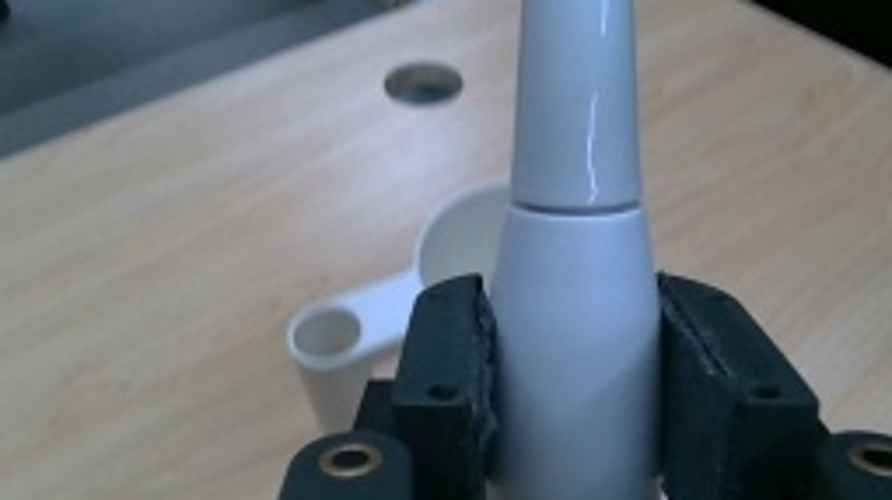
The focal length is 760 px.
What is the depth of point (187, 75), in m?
1.52
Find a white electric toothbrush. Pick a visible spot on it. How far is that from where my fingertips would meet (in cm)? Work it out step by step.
Where the fingertips would meet: pixel (554, 347), depth ≈ 11.4 cm
White electric toothbrush: pixel (575, 466), depth ≈ 9.3 cm
Ahead = object depth - fingertip depth = 9.3 - 11.4 = -2.1 cm
Right of the fingertips ≈ 0.1 cm
Down from the fingertips ≈ 1.3 cm
Total distance = sqrt(ahead^2 + right^2 + down^2) = sqrt((-2.1)^2 + 0.1^2 + 1.3^2) = 2.5 cm
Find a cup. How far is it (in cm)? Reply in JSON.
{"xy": [348, 330], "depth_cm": 23.1}
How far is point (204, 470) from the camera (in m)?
0.29
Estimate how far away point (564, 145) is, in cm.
9.0
